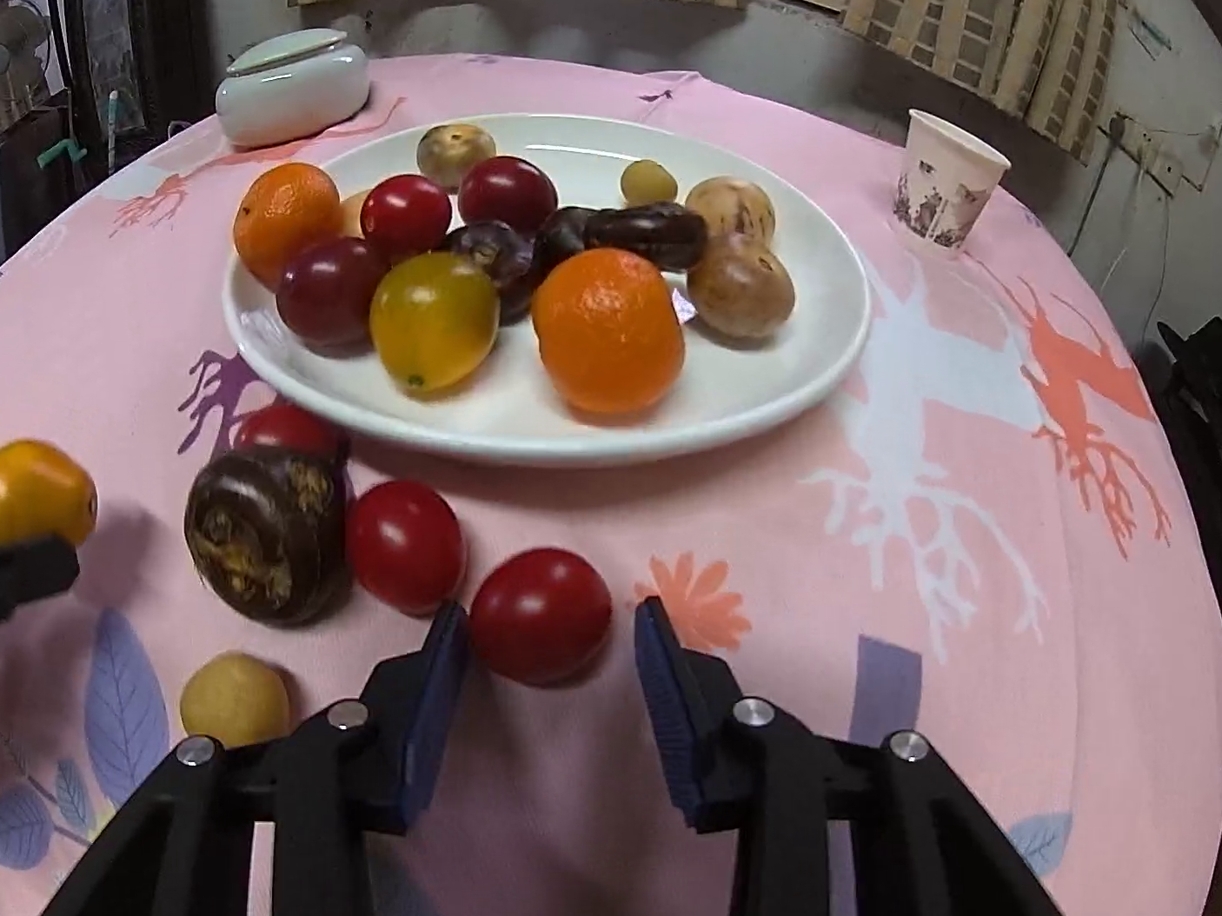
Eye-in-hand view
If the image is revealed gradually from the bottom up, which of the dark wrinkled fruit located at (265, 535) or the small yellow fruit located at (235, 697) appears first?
the small yellow fruit

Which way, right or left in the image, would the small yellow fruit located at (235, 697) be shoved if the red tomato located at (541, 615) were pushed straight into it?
left

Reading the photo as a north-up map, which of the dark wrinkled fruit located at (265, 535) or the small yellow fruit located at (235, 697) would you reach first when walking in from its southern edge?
the small yellow fruit

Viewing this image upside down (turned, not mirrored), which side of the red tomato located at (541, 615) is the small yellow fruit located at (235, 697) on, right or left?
right

